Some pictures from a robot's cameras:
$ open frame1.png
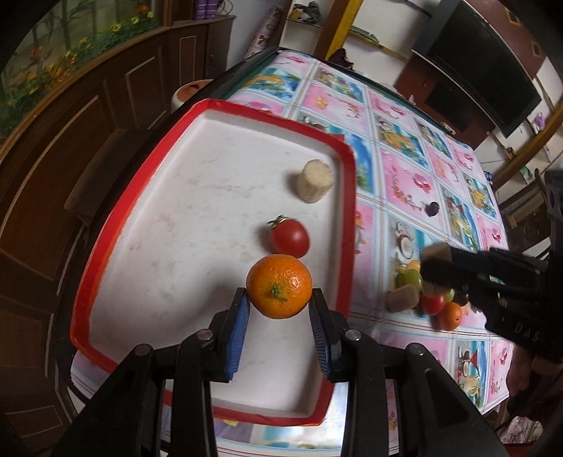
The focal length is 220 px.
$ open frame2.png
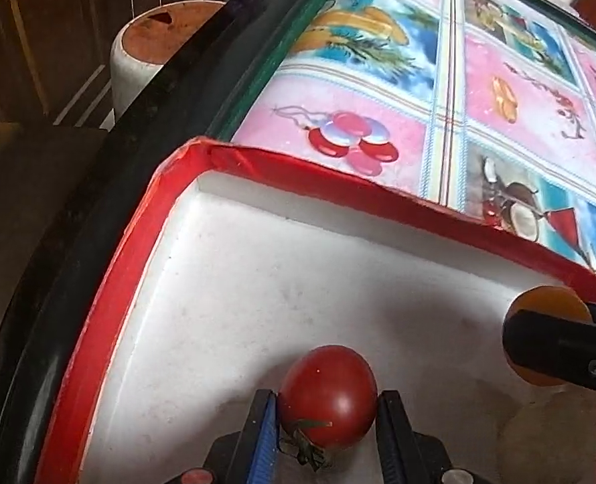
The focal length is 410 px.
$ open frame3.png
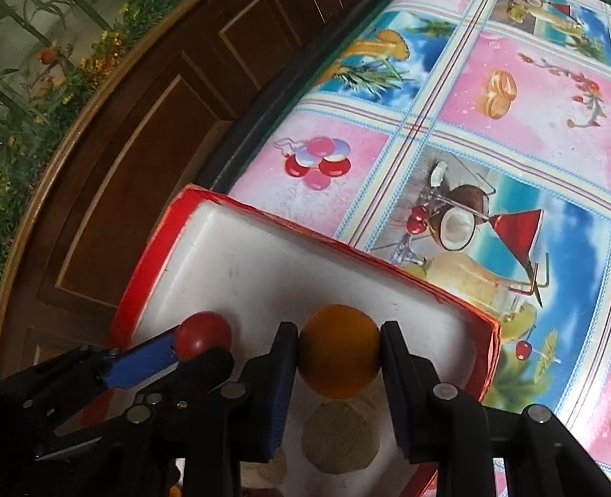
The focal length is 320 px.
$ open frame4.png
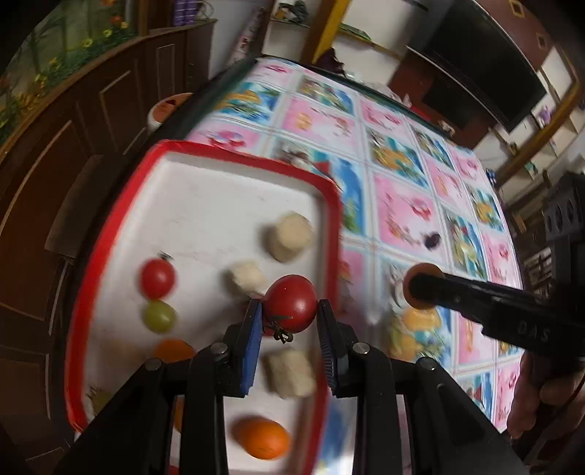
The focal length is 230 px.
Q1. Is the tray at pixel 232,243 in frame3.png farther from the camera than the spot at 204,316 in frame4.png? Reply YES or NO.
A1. YES

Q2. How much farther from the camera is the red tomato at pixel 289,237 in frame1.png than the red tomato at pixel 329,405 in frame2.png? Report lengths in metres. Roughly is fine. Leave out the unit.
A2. 0.07

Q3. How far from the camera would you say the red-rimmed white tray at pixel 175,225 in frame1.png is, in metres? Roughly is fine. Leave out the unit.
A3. 0.18

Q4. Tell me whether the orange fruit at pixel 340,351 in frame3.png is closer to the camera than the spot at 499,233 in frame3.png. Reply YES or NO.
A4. YES

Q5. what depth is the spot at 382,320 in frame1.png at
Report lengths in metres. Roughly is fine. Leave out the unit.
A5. 0.19

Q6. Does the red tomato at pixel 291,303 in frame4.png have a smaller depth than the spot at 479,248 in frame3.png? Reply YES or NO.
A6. YES

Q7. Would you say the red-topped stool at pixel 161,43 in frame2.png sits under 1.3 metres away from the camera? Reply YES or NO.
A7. YES

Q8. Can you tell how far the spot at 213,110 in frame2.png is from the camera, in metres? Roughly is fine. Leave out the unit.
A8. 0.19

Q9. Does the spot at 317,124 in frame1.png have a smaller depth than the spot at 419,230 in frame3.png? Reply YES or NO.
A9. NO

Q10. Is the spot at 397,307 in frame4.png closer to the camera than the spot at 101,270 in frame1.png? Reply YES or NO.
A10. NO

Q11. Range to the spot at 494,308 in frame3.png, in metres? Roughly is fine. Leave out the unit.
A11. 0.13

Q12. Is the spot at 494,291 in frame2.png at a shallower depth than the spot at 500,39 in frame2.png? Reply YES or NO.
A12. YES

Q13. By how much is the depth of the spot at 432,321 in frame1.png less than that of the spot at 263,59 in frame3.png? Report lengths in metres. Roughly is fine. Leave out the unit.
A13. 0.76

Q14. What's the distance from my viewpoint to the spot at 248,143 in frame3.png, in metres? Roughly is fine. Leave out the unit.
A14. 0.23

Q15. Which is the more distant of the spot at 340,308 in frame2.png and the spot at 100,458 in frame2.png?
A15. spot at 340,308 in frame2.png

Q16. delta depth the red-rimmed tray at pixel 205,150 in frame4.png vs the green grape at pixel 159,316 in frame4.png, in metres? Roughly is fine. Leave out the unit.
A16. 0.07

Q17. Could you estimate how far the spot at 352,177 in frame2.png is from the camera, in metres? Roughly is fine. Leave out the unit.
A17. 0.14

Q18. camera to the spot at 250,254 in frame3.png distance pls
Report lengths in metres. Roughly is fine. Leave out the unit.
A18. 0.19

